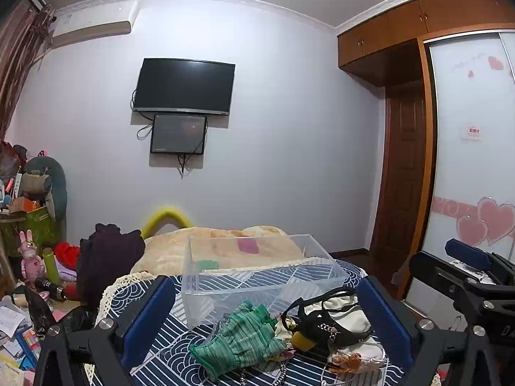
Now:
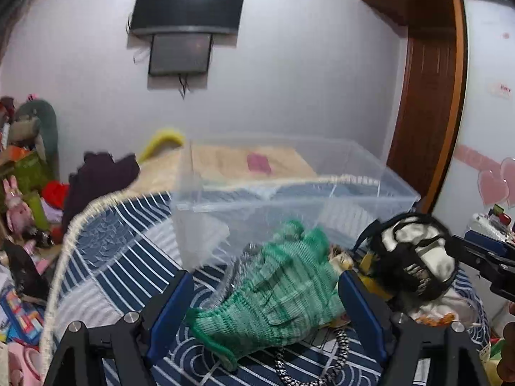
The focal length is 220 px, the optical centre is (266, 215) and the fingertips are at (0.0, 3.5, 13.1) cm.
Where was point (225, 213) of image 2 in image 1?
[211, 296]
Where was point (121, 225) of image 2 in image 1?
[144, 297]
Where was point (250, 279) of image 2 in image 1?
[223, 330]
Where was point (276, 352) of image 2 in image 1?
[240, 373]
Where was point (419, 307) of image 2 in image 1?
[337, 350]
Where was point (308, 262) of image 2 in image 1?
[254, 323]
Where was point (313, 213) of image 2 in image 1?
[274, 292]
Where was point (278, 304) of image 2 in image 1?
[237, 343]
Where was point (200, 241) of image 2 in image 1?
[198, 311]
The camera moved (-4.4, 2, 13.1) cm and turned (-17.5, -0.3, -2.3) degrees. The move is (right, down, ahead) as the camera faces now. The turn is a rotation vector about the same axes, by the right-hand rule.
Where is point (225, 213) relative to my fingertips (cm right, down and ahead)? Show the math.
In image 1: (211, 296)
Lens distortion: too large to triangulate
Depth by eye ≈ 15.5 cm
Right of the camera = (x - centre x) · depth / focal length = (225 - 266) · 15.5 / 220 = -2.9 cm
Down from the camera = (y - centre y) · depth / focal length = (213 - 215) · 15.5 / 220 = -0.1 cm
Offset = (right, down, depth) - fingertips = (-2.9, -0.1, 15.5) - (0.0, 3.5, 13.1) = (-2.9, -3.6, 2.4) cm
Would the fingertips close on that exact spot? no
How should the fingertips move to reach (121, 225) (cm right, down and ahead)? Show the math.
In image 1: (144, 297)
Lens distortion: too large to triangulate
Depth by eye ≈ 21.2 cm
Right of the camera ≈ -16.6 cm
Down from the camera ≈ 1.2 cm
Offset = (right, down, depth) - fingertips = (-16.6, 1.2, 21.2) - (0.0, 3.5, 13.1) = (-16.6, -2.3, 8.1) cm
Would the fingertips close on that exact spot? no
